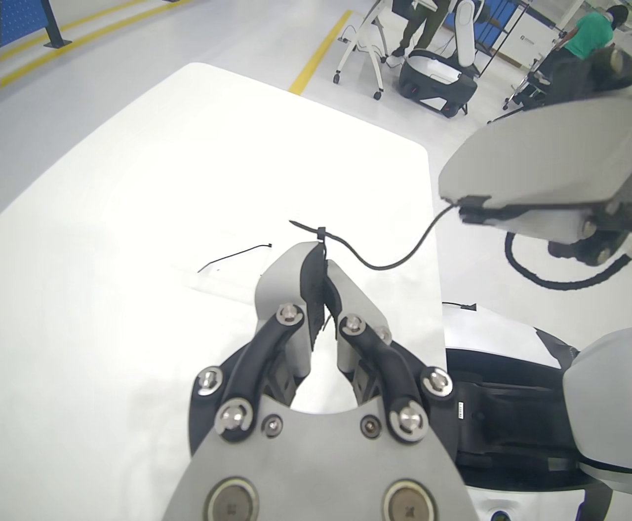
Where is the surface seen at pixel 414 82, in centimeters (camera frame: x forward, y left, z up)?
(194.8, -78.8, 152.3)

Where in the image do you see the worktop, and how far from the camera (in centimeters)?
(124,198), 30.1 centimeters

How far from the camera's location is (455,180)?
0.092m

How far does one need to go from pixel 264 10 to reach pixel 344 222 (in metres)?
3.493

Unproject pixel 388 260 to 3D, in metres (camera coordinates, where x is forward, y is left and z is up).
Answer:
(0.367, -0.105, 0.000)

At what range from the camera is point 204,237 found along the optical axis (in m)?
0.306

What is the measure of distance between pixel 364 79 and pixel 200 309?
8.589 ft

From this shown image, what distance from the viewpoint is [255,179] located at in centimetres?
37.8

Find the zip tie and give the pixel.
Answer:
(321, 234)

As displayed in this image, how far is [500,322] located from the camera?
2.212 ft

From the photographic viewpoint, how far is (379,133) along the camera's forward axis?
1.788 feet

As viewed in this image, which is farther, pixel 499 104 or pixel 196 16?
pixel 499 104

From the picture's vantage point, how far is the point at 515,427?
573 mm

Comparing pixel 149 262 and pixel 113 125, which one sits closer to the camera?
pixel 149 262

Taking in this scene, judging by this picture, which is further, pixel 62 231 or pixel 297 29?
pixel 297 29

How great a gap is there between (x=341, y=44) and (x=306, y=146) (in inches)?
114.47

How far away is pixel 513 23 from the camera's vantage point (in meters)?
3.363

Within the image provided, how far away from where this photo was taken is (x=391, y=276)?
355 mm

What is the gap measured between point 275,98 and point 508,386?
3.187 feet
